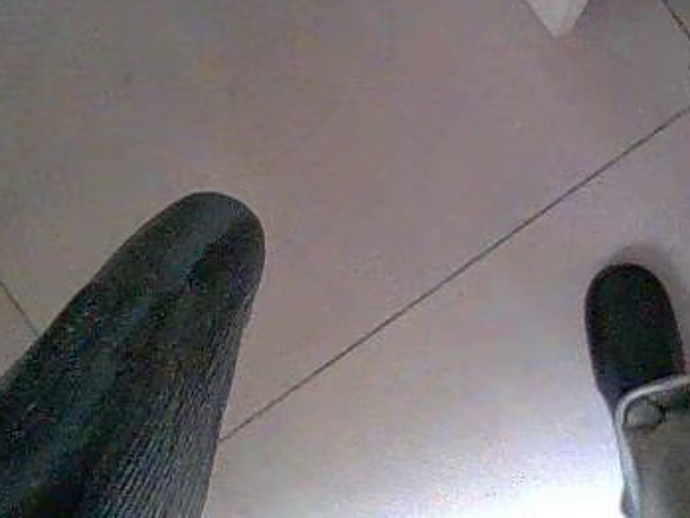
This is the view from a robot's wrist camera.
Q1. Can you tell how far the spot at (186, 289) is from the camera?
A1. 8 centimeters

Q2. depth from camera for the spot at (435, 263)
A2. 62 centimeters

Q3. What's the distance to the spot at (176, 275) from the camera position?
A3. 8 centimeters

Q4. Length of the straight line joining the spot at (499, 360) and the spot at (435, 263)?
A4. 9 centimeters

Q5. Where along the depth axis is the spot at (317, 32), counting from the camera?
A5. 63 centimeters

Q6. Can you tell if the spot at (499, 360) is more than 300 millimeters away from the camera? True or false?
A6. true

